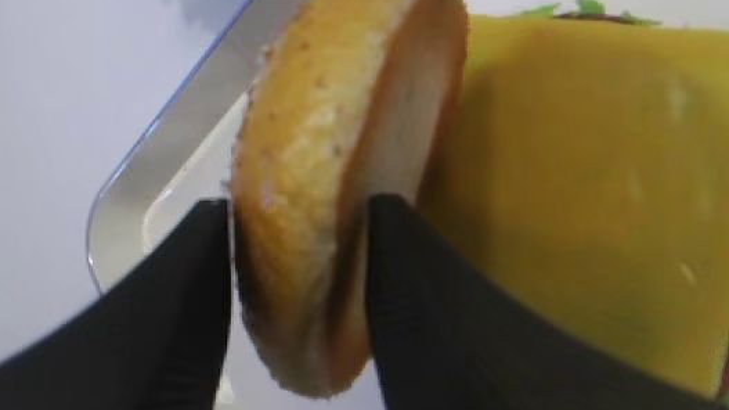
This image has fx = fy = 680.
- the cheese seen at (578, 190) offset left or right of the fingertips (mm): right: 64
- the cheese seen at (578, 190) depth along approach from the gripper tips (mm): 32
